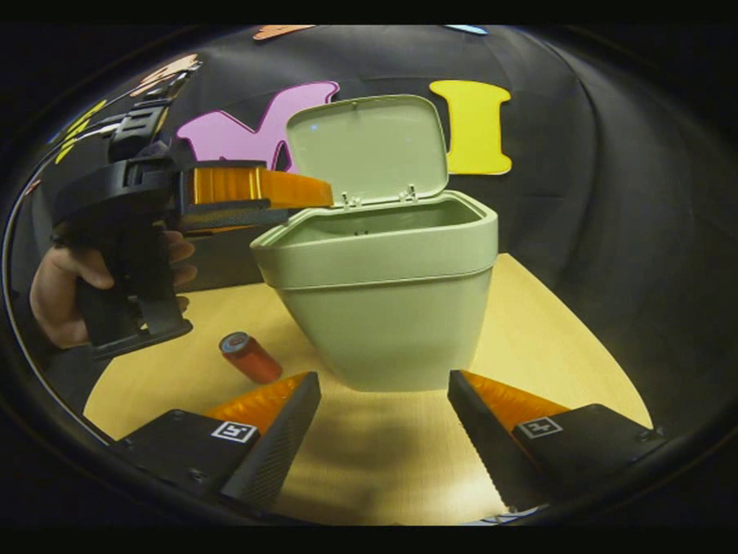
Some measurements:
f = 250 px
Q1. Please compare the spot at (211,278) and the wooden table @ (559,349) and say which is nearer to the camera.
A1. The wooden table @ (559,349)

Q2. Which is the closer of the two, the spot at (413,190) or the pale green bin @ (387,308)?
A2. The pale green bin @ (387,308)

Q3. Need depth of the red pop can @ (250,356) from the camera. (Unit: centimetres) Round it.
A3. Around 32 cm

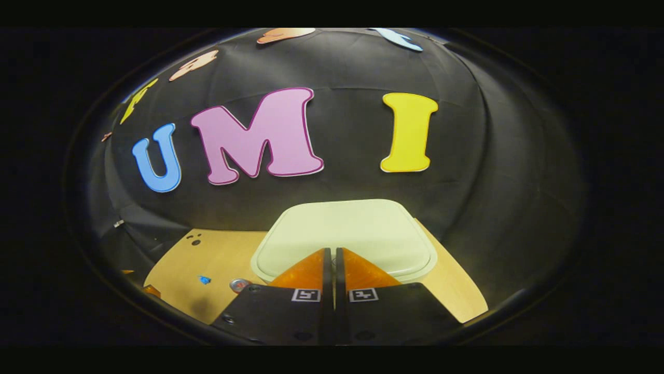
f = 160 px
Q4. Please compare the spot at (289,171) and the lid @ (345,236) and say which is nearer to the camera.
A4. The lid @ (345,236)

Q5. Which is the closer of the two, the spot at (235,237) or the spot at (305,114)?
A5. The spot at (305,114)

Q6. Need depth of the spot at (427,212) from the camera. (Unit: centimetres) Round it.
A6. Around 56 cm

